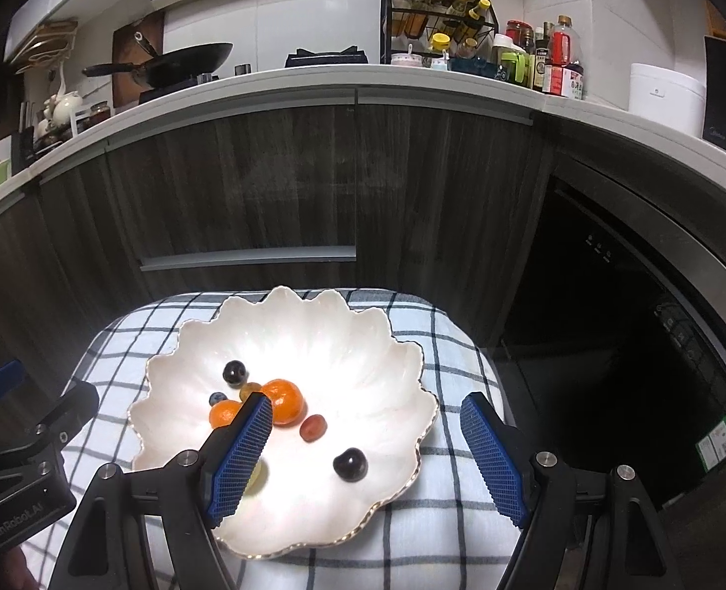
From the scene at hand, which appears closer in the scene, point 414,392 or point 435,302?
point 414,392

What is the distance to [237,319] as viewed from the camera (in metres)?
0.342

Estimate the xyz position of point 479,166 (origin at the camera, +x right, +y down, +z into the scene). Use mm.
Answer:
(238, -265, 561)

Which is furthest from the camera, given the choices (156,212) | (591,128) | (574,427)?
(156,212)

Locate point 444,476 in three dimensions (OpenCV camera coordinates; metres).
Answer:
(0.073, 0.162, 0.234)

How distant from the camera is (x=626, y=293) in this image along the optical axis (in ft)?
1.103

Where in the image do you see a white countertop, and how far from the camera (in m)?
(312, 81), 0.438 m

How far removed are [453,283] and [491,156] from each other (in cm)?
32.5

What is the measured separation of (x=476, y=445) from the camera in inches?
3.63

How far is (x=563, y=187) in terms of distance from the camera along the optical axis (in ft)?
1.569

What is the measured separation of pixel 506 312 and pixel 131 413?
2.714 feet

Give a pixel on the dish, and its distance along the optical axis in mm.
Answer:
(312, 327), 350 mm

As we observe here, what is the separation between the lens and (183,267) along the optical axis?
0.681 meters

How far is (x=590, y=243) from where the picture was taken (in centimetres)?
41.9

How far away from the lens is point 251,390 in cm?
28.8

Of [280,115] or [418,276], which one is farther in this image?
[418,276]

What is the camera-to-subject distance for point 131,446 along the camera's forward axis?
24.1 cm

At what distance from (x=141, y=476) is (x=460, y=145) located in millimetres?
643

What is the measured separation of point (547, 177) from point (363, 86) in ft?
1.346
